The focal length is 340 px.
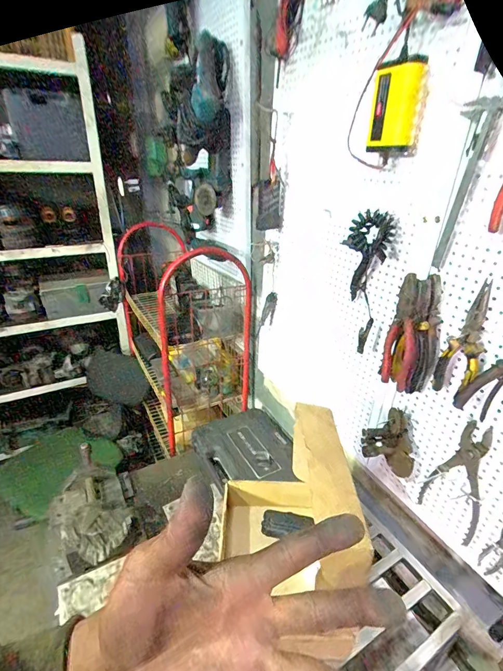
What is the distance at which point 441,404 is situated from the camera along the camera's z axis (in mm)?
615

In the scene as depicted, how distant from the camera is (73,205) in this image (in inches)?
73.75

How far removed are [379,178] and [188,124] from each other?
0.606 m

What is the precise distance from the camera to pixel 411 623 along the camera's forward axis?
2.575ft

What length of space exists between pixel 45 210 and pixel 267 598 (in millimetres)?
1991

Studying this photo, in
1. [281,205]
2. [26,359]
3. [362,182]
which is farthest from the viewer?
[26,359]

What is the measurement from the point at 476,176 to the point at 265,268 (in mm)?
615

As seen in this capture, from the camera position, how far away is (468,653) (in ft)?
2.358

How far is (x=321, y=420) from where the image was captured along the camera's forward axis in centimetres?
59.3

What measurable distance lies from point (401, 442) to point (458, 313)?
10.83 inches

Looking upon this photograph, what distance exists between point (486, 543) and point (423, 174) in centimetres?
63.4

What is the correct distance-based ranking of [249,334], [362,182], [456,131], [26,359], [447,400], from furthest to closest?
[26,359] → [249,334] → [362,182] → [447,400] → [456,131]

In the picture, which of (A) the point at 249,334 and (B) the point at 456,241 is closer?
(B) the point at 456,241

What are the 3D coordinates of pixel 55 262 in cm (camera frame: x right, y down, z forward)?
(-90.7, -33.8, 158.7)

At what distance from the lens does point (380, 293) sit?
0.689 m

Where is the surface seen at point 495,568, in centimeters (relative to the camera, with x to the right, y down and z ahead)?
(41.6, 39.6, 58.4)

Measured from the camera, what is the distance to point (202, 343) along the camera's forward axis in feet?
4.001

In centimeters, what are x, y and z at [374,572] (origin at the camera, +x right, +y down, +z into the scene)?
(24.1, 46.2, 67.0)

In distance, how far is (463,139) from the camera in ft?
1.646

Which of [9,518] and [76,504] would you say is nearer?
[76,504]

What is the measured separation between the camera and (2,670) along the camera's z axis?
0.787 ft

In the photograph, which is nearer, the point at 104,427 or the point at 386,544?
the point at 386,544

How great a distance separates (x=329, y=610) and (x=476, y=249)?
1.709 feet
